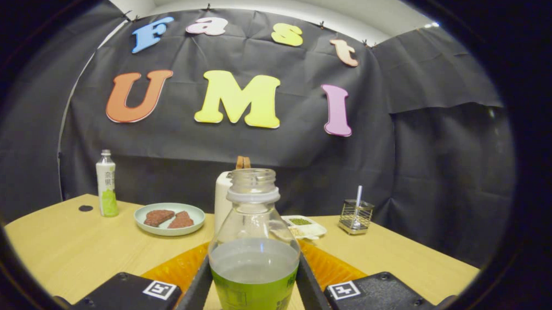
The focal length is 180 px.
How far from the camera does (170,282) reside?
0.207ft

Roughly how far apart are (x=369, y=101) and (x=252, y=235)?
1.053 m

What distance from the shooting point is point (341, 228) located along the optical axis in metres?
0.481

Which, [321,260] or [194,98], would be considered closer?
[321,260]

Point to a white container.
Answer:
(222,197)

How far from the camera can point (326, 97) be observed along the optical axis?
78.6 cm

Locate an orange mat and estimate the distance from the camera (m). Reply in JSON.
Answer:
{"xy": [175, 269], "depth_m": 0.079}

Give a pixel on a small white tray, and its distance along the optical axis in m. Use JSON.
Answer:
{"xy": [305, 225], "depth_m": 0.461}

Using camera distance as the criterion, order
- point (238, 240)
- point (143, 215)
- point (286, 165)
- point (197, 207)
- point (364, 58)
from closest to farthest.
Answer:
point (238, 240), point (143, 215), point (197, 207), point (286, 165), point (364, 58)

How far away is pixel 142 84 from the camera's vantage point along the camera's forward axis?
545 mm

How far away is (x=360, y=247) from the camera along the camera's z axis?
0.331 metres

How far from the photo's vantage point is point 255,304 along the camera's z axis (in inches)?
2.97

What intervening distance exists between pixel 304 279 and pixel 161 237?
0.360 metres

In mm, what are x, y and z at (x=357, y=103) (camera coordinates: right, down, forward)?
(443, -328, 842)

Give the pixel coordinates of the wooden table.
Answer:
[76, 247]

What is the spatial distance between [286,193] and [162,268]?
24.50 inches

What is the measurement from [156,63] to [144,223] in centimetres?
78.5

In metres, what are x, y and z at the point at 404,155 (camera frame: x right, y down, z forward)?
(0.737, -0.022, 0.804)

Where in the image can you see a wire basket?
(356, 217)

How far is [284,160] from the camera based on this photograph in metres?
0.686

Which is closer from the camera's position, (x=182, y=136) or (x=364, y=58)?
(x=182, y=136)

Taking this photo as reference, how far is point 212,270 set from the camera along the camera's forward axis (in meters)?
0.086

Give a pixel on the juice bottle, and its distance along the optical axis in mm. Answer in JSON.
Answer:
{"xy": [254, 280], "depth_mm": 77}
